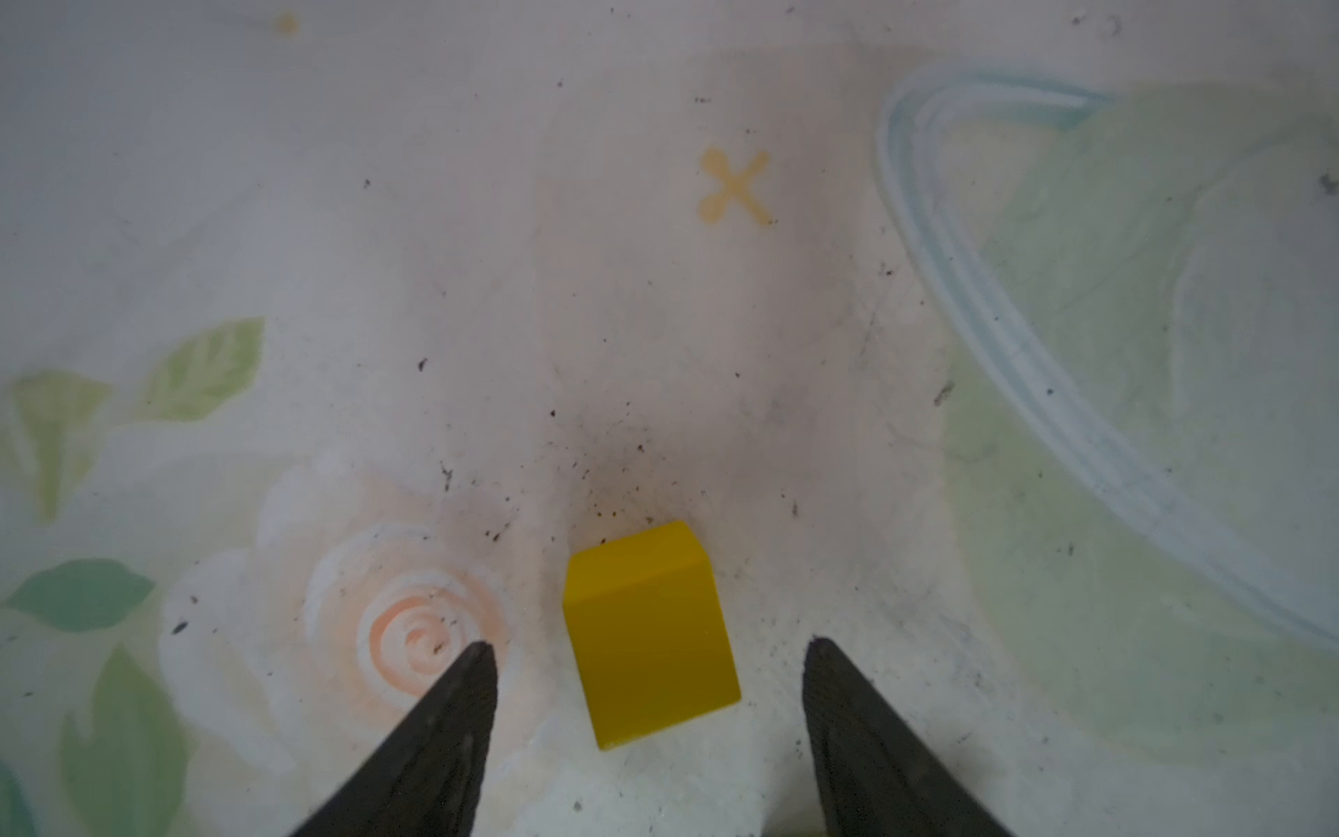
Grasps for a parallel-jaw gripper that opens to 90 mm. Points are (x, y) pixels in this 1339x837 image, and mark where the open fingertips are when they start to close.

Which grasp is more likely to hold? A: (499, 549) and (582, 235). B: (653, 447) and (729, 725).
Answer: B

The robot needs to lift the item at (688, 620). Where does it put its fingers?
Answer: [[534, 642], [746, 573]]

